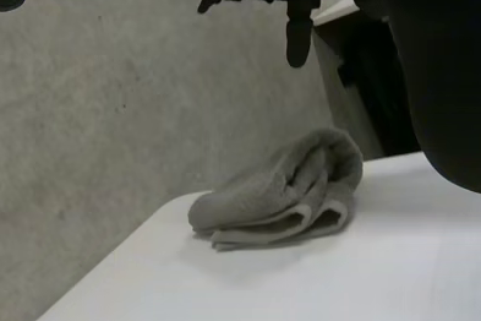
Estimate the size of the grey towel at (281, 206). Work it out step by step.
Actual size ≈ 23.0 cm
Edge pixels: (214, 246), (362, 160)
Apparent size = √((362 − 214)² + (246 − 160)²) = 171 px
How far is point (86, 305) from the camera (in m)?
0.68
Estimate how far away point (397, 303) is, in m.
0.42
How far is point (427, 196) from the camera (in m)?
0.56
